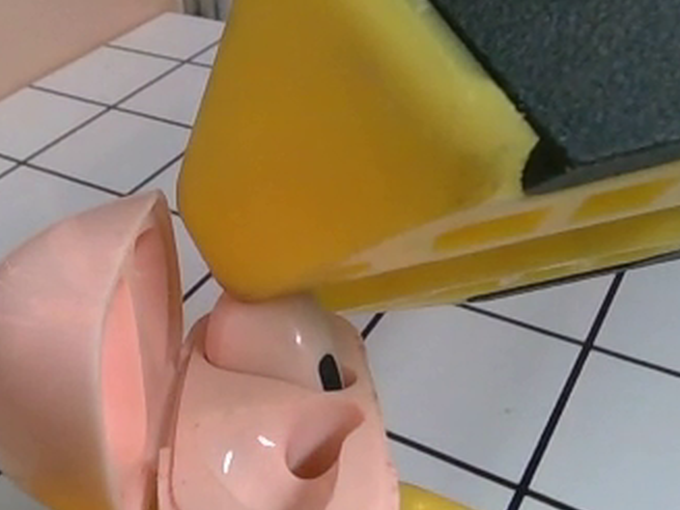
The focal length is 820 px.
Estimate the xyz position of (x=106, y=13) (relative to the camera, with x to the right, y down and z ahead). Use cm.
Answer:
(-22.0, -22.8, 74.8)

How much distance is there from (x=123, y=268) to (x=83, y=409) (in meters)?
0.01

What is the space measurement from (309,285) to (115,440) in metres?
0.03

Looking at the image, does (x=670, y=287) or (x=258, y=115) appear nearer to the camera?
(x=258, y=115)

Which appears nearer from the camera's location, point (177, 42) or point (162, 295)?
point (162, 295)

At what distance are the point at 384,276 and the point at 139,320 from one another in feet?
0.15

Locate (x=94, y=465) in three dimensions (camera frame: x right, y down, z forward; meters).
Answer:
(-0.018, 0.016, 0.060)

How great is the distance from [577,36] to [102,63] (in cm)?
71.7

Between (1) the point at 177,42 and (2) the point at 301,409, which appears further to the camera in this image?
(1) the point at 177,42

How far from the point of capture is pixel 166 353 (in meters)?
0.09

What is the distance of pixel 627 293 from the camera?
0.46m

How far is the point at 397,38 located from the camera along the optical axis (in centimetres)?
6.2

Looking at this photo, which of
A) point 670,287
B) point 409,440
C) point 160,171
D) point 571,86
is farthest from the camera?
point 160,171

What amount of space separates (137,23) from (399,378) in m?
0.54

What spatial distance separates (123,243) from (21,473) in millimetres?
21

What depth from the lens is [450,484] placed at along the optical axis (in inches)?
13.92

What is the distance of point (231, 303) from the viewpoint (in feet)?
0.28

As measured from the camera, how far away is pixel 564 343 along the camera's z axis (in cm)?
42.4

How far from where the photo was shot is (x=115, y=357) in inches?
2.73

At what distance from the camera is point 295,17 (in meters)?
0.07

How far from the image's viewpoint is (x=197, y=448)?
0.07m

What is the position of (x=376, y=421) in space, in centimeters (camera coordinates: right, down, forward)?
(0.3, 1.6, 7.9)

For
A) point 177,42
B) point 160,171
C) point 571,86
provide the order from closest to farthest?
point 571,86
point 160,171
point 177,42
